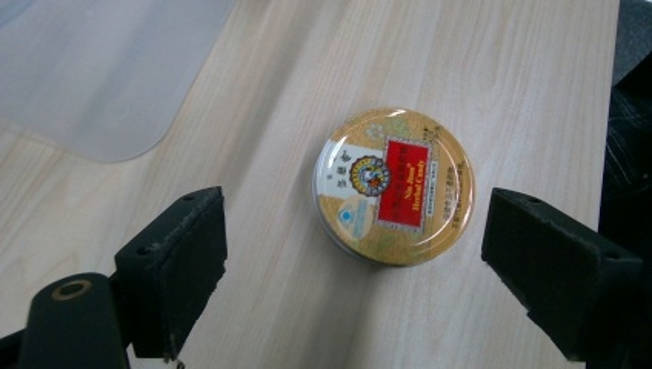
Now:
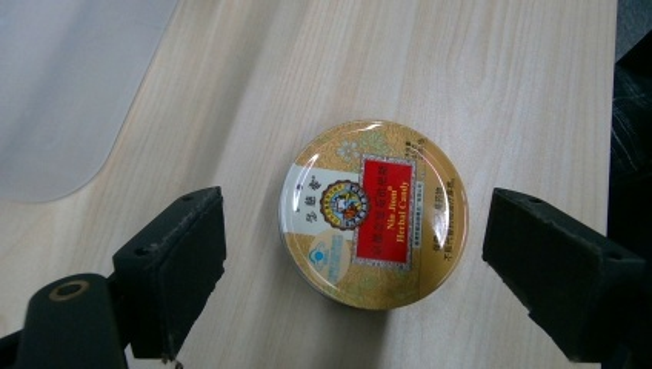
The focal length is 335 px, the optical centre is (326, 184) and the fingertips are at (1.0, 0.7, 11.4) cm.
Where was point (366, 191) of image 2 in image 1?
[389, 166]
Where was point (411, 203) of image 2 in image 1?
[426, 179]
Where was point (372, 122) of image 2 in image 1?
[396, 110]
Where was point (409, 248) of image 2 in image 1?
[423, 215]
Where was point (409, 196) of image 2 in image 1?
[425, 172]
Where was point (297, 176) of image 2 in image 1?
[331, 149]
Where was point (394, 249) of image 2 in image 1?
[410, 215]
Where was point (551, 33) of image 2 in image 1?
[556, 48]
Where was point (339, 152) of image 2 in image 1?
[367, 133]
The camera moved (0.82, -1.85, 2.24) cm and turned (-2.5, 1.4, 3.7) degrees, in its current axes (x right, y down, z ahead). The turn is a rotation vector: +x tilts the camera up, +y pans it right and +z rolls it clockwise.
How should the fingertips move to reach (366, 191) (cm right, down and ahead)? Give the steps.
In image 1: (389, 166)
Lens distortion: small
With the camera's turn undone = (389, 166) rotated by (2.5, -1.4, -3.7) degrees = (379, 148)
Shift in y = 148 − 191 = -43 px
Pixels from centre = 148 − 184 = -36 px
Depth = (focal length × move down − pixels from centre × move ahead) ÷ shift = (335 × (-1.85) − (-36) × 2.24) ÷ (-43) = (-619.75 − (-80.64)) ÷ (-43) = -539.11 ÷ (-43) = 12.5 cm
Right of the camera = (x − centre x) × depth ÷ focal length = (366 − 326) × 12.5 ÷ 335 = 1.5 cm
Down from the camera = (y − centre y) × depth ÷ focal length = (191 − 184) × 12.5 ÷ 335 = 0.3 cm
From the fingertips = (right, down, depth) − fingertips = (1.5, 0.3, 12.5) − (1.0, 0.7, 11.4) = (0.5, -0.4, 1.1) cm
Between the fingers? maybe
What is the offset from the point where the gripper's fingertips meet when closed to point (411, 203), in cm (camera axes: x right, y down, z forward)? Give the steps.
In image 1: (426, 179)
Lens distortion: small
With the camera's turn undone = (426, 179) rotated by (2.5, -1.4, -3.7) degrees = (416, 158)
Shift in y = 158 − 203 = -45 px
Pixels from centre = 158 − 184 = -26 px
Depth = (focal length × move down − pixels from centre × move ahead) ÷ shift = (335 × (-1.85) − (-26) × 2.24) ÷ (-45) = (-619.75 − (-58.24)) ÷ (-45) = -561.51 ÷ (-45) = 12.5 cm
Right of the camera = (x − centre x) × depth ÷ focal length = (411 − 326) × 12.5 ÷ 335 = 3.2 cm
Down from the camera = (y − centre y) × depth ÷ focal length = (203 − 184) × 12.5 ÷ 335 = 0.7 cm
From the fingertips = (right, down, depth) − fingertips = (3.2, 0.7, 12.5) − (1.0, 0.7, 11.4) = (2.2, 0.0, 1.1) cm
Between the fingers? maybe
